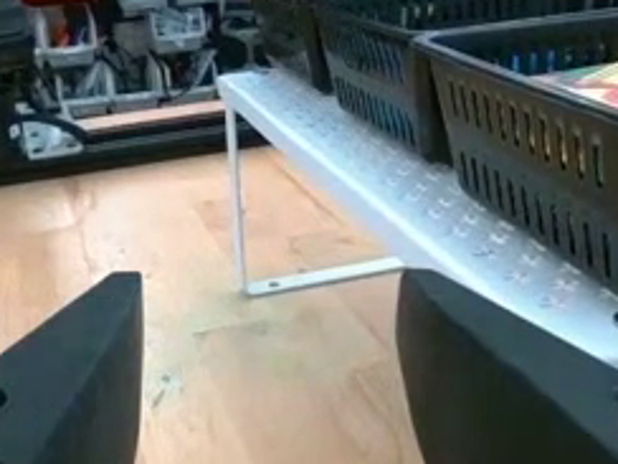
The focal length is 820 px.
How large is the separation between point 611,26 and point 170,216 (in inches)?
15.95

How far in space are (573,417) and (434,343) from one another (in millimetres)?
26

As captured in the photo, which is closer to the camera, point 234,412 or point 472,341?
point 472,341

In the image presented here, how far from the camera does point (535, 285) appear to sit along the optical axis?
235 mm

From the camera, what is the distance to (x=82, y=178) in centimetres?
72.4

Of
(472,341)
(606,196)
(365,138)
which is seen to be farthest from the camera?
(365,138)

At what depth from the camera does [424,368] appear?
0.326ft

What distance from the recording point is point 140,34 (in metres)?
2.308

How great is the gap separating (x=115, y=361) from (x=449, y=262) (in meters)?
0.179

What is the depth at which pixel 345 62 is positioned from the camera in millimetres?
356

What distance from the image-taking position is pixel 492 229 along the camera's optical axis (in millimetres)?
264

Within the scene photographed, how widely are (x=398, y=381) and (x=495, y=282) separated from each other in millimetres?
209

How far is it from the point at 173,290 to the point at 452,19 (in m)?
0.247

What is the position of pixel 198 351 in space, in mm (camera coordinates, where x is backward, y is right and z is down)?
(-465, -64, 67)

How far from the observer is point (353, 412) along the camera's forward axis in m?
0.416

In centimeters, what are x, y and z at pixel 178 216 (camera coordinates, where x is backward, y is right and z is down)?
(-63.8, -10.4, -1.2)

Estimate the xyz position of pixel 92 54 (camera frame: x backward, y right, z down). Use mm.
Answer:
(-2269, -625, -509)

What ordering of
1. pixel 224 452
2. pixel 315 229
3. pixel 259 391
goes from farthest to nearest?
pixel 315 229 → pixel 259 391 → pixel 224 452

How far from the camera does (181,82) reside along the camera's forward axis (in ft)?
7.763

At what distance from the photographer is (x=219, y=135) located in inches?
30.36

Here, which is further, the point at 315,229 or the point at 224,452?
the point at 315,229

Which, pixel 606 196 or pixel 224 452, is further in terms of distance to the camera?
pixel 224 452
